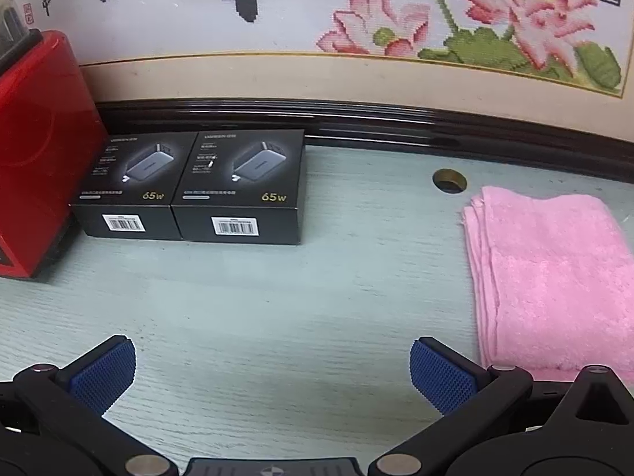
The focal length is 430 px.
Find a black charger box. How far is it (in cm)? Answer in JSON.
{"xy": [243, 181], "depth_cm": 34.4}
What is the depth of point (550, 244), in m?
0.294
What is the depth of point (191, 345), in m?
0.309
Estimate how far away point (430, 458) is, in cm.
6.1
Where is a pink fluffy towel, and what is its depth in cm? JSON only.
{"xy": [563, 296], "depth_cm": 26.8}
